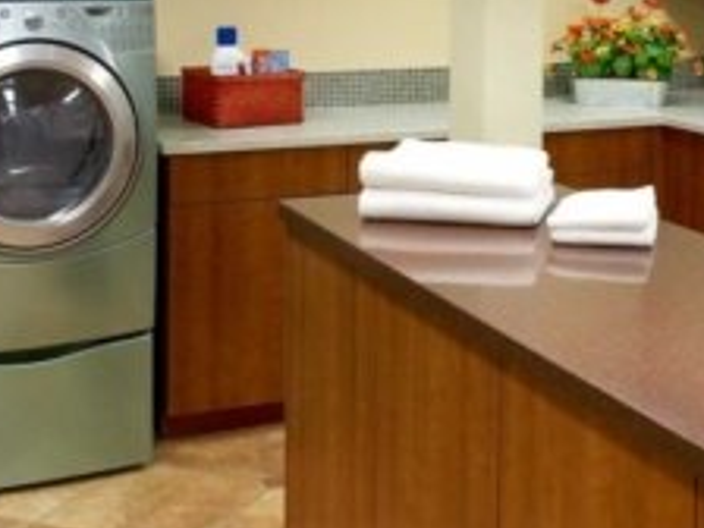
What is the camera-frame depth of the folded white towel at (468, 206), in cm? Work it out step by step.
Opposite edges: (356, 208), (550, 208)
Physical span parallel to the image plane ~ 38.9 cm
Span in pixels = 550 - 356 = 194 px
Focal length ~ 1610 px
Depth = focal length * physical span / span in pixels = 1610 * 38.9 / 194 = 322.8 cm
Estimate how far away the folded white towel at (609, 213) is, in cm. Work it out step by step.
Opposite edges: (545, 219), (659, 219)
Physical span parallel to the image plane ~ 21.9 cm
Span in pixels = 659 - 545 = 114 px
Depth = focal length * physical span / span in pixels = 1610 * 21.9 / 114 = 309.3 cm
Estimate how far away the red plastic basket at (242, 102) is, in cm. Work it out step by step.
Opposite edges: (180, 97), (304, 100)
Physical span parallel to the image plane ~ 39.4 cm
Span in pixels = sqrt((304 - 180)**2 + (100 - 97)**2) = 124 px
Depth = focal length * physical span / span in pixels = 1610 * 39.4 / 124 = 511.6 cm
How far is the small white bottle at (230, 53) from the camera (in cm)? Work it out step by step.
Opposite edges: (228, 24), (228, 76)
Physical span parallel to the image plane ~ 16.7 cm
Span in pixels = 76 - 24 = 52 px
Depth = focal length * physical span / span in pixels = 1610 * 16.7 / 52 = 517.1 cm
